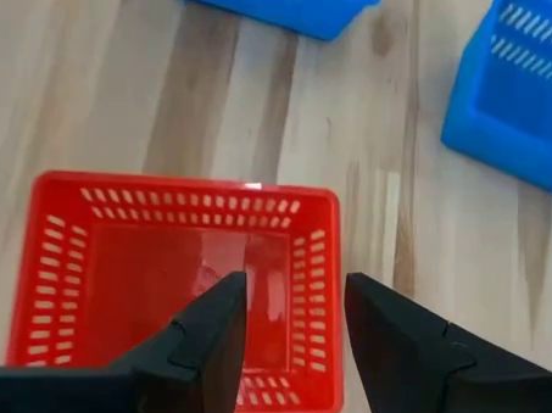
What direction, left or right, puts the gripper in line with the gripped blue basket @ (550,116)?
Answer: Right.
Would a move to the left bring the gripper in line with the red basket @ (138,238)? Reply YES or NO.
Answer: YES.
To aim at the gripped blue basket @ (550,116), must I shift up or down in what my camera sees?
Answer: Up.
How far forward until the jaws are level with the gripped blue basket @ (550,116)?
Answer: 0.231 m.
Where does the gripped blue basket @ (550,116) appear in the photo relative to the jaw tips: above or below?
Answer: Above.
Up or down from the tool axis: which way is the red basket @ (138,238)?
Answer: Down.
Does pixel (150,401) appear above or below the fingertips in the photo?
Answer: Below.
